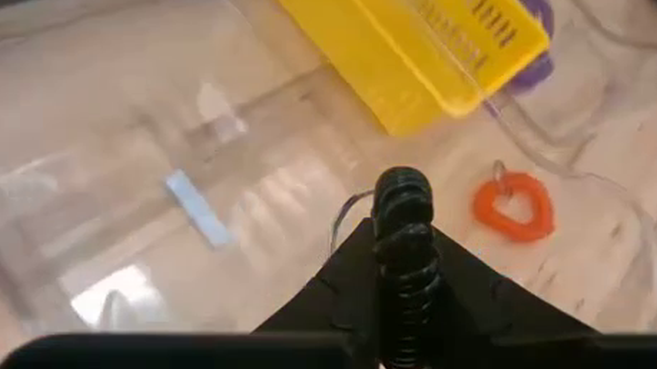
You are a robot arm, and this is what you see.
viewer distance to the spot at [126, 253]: 19.6 centimeters.
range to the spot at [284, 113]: 24.9 centimeters.
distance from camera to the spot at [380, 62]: 23.6 centimeters.
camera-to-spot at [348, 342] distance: 3.6 centimeters.
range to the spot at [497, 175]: 28.4 centimeters.
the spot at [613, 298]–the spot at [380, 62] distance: 21.4 centimeters.
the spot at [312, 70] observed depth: 26.7 centimeters.
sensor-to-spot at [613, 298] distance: 28.9 centimeters.
